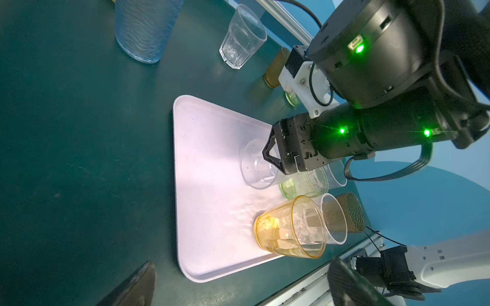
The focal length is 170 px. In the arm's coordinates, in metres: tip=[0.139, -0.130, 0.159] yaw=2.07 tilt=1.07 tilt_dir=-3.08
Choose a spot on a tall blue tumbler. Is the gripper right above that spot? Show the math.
Tall blue tumbler: at (145, 18)
Going straight down, the gripper lands at: (162, 261)
Gap right in the image ≈ -0.086 m
Gap up in the image ≈ 0.256 m
Image right, in the arm's axes = (cos(yaw), sin(yaw)) = (cos(2.07), sin(2.07)) = (-0.479, 0.878)
Image up, in the arm's axes = (-sin(yaw), cos(yaw)) = (-0.878, -0.479)
Move = gap right × image right + gap up × image up = -0.086 × (-0.479, 0.878) + 0.256 × (-0.878, -0.479) = (-0.184, -0.198) m
Goal = tip + move = (0.139, -0.130) + (-0.184, -0.198) = (-0.045, -0.328) m
Length of the move = √((-0.184)² + (-0.198)²) = 0.270 m
Lined up (within 0.02 m)? 0.270 ≥ 0.02, so no
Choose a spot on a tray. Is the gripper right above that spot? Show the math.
Tray: at (218, 208)
Going straight down, the gripper lands at: (162, 261)
Gap right in the image ≈ 0.070 m
Gap up in the image ≈ 0.066 m
Image right, in the arm's axes = (cos(yaw), sin(yaw)) = (cos(2.07), sin(2.07)) = (-0.479, 0.878)
Image up, in the arm's axes = (-sin(yaw), cos(yaw)) = (-0.878, -0.479)
Move = gap right × image right + gap up × image up = 0.070 × (-0.479, 0.878) + 0.066 × (-0.878, -0.479) = (-0.091, 0.030) m
Goal = tip + move = (0.139, -0.130) + (-0.091, 0.030) = (0.048, -0.100) m
Length of the move = √((-0.091)² + 0.030²) = 0.096 m
Lined up (within 0.02 m)? 0.096 ≥ 0.02, so no
